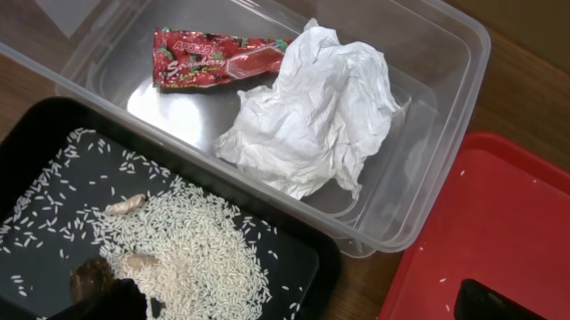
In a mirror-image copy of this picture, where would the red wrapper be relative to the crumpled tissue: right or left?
right

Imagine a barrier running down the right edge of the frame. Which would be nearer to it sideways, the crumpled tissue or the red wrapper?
the crumpled tissue

